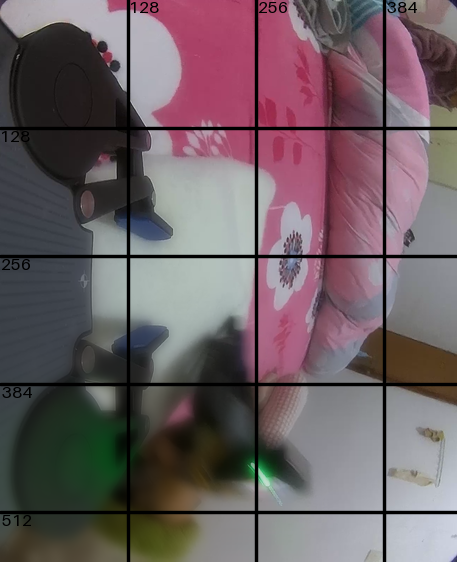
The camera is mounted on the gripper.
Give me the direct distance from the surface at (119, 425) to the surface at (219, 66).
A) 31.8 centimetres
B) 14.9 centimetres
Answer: A
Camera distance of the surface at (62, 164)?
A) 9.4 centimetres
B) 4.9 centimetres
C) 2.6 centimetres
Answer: B
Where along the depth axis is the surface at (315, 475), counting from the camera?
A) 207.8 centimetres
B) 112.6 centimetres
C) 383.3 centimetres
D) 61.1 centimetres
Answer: B
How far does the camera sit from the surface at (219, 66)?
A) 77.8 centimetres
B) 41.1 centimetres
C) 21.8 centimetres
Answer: C
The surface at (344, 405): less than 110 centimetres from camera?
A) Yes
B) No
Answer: B
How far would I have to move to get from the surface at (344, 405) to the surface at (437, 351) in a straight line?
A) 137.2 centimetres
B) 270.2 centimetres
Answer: A
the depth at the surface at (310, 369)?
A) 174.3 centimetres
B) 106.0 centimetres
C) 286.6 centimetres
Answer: B
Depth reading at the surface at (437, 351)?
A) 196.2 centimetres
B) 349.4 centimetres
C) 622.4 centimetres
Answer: A
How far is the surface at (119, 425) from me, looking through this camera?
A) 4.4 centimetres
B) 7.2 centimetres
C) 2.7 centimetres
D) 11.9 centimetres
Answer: B
